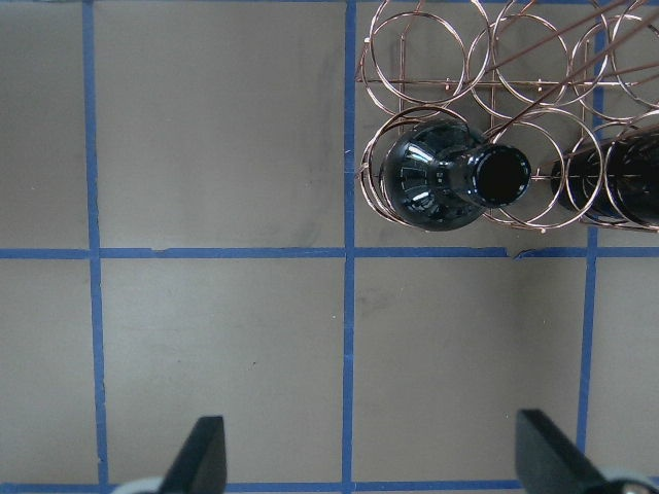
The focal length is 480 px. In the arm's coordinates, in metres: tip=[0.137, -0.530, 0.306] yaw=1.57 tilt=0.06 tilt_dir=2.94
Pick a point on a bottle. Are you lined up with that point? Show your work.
Bottle: pixel (443, 175)
Spot straight below the gripper: (341, 296)
Error right in the picture ≈ 0.052 m
Error up in the picture ≈ 0.093 m
Picture right, in the arm's axes = (cos(yaw), sin(yaw)) = (cos(1.57), sin(1.57)) = (0.001, 1.000)
Picture up, in the arm's axes = (-sin(yaw), cos(yaw)) = (-1.000, 0.001)
Move = error right × picture right + error up × picture up = 0.052 × (0.001, 1.000) + 0.093 × (-1.000, 0.001) = (-0.093, 0.052) m
Target = tip + move = (0.137, -0.530) + (-0.093, 0.052) = (0.044, -0.478) m
Distance to move = √((-0.093)² + 0.052²) = 0.107 m
Lined up (within 0.02 m)? 0.107 ≥ 0.02, so no
